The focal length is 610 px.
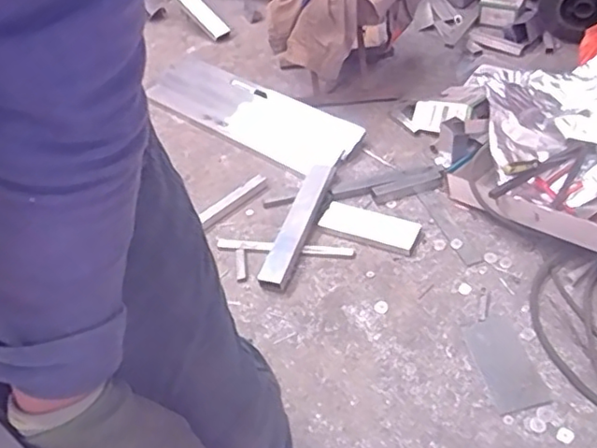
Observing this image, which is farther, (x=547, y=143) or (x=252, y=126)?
(x=252, y=126)

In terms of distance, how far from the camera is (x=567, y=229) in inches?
43.52

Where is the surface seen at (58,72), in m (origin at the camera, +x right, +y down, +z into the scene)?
(-0.098, -0.062, 0.259)

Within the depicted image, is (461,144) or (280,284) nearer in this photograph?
(280,284)

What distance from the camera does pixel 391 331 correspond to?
3.736 feet

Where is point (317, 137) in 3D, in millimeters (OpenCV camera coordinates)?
(49, -215, 1513)

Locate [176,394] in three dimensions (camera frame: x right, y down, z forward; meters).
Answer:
(-0.087, 0.122, 0.453)

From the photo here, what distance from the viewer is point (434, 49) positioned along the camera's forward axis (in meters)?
1.824

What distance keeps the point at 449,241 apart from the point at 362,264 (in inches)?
7.64

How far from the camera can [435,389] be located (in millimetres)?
1041

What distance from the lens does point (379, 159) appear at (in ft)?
4.853

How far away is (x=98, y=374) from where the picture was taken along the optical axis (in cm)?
39.6

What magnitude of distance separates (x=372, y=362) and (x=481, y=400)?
201mm

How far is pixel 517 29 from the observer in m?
1.728

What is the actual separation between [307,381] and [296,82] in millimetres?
940

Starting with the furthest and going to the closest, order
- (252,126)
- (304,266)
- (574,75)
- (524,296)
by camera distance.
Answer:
(252,126)
(574,75)
(304,266)
(524,296)

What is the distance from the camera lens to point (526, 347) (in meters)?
1.073

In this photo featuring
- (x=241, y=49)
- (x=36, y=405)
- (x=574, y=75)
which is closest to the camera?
(x=36, y=405)

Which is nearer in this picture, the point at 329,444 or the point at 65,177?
the point at 65,177

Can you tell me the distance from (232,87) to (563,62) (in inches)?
37.75

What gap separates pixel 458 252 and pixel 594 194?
0.987 ft

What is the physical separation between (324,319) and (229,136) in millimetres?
627

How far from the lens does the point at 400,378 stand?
1.064 meters
